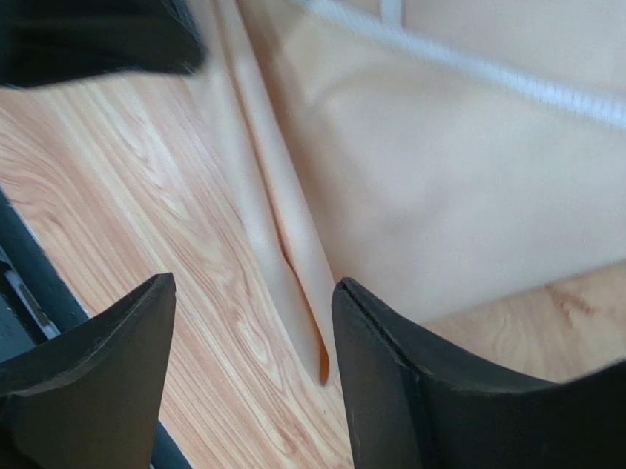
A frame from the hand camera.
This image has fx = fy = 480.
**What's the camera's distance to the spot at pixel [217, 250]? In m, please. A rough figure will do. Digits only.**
0.23

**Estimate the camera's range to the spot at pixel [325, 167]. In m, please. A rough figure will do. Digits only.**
0.21

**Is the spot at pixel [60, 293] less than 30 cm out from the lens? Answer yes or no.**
Yes.

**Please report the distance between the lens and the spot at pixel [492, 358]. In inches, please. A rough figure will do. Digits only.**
9

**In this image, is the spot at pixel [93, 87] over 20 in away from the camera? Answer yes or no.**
No.

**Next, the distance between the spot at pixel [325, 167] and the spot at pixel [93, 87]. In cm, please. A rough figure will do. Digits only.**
12

